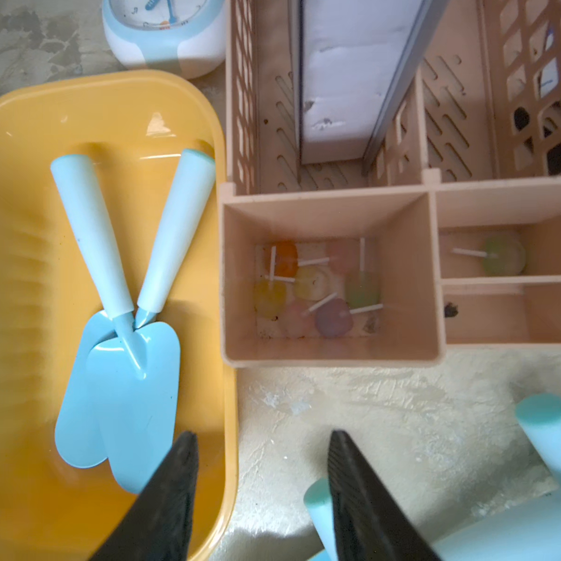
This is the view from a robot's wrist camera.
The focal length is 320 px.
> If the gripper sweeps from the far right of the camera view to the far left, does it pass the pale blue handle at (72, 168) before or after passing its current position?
after
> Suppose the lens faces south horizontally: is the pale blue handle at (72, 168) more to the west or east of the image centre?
east
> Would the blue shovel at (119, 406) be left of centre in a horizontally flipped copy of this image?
no
